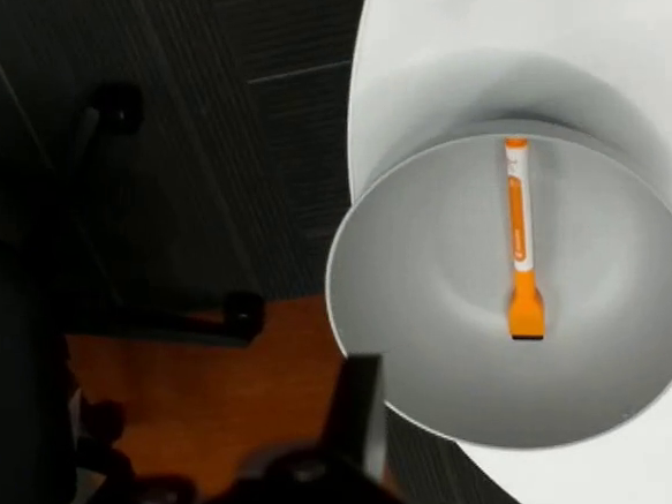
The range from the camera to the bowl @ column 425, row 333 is 44.1 cm.
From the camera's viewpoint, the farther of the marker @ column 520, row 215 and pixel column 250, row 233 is pixel column 250, row 233.
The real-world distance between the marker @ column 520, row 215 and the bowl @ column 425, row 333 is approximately 8.2 cm.
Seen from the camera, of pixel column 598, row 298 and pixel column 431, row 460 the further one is pixel column 431, row 460.
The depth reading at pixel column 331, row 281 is 39.0 cm.
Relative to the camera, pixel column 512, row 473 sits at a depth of 52.1 cm.
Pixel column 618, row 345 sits 42.1 cm from the camera.
